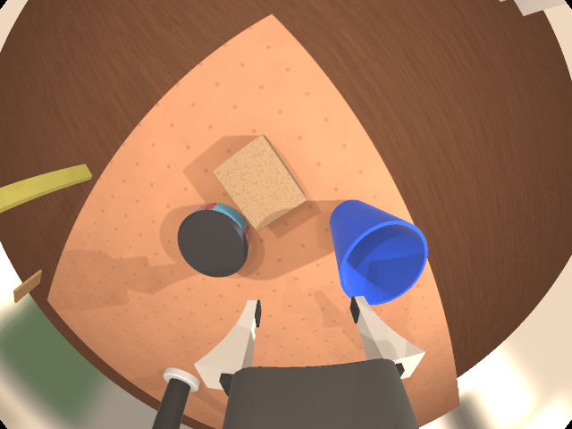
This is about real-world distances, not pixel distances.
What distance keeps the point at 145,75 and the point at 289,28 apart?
889 millimetres

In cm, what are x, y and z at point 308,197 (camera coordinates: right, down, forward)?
(2.6, -1.9, 24.8)

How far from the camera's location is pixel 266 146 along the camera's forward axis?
0.627 ft

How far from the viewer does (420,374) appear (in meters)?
0.402

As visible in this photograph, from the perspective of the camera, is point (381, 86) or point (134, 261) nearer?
point (134, 261)

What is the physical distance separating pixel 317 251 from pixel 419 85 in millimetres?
1321

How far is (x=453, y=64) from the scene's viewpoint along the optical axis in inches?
35.65

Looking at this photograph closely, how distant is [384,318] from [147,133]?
44.6cm

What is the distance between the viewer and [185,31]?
870 mm

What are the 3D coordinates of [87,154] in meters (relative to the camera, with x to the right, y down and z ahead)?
(-1.437, -0.436, 1.076)

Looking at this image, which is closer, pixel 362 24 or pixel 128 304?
pixel 128 304

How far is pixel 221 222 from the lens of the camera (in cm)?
22.0

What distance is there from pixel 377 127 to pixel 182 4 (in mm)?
1436

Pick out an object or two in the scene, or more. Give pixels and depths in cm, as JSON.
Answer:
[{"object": "cup", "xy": [377, 254], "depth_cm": 22.3}, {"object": "box", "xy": [259, 183], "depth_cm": 20.2}, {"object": "can", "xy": [214, 239], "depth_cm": 22.6}]

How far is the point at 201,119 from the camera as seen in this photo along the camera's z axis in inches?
8.59

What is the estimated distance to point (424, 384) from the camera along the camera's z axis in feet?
1.416

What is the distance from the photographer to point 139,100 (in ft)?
3.264

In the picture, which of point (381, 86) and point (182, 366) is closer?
point (182, 366)
